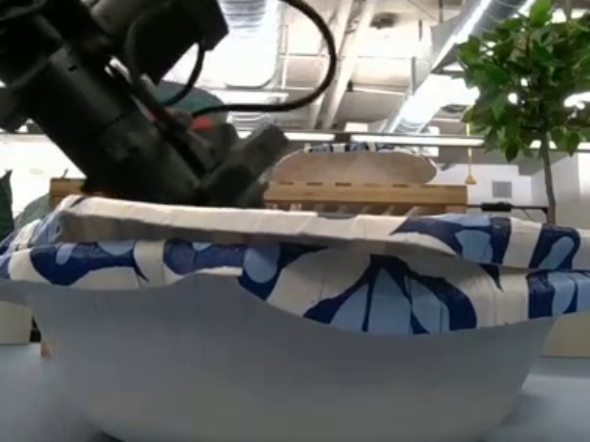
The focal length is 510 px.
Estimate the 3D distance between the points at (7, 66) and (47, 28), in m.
0.035
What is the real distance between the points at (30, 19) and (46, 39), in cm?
1.8
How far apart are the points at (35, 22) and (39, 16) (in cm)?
0.7
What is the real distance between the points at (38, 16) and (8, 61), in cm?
3.4
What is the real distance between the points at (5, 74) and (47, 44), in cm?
3.5
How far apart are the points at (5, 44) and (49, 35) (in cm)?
3.1
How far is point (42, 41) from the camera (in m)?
0.326
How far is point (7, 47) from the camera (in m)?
0.309
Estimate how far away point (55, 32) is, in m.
0.335
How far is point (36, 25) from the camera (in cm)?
31.7
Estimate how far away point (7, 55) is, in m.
0.315
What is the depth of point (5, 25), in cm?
30.9
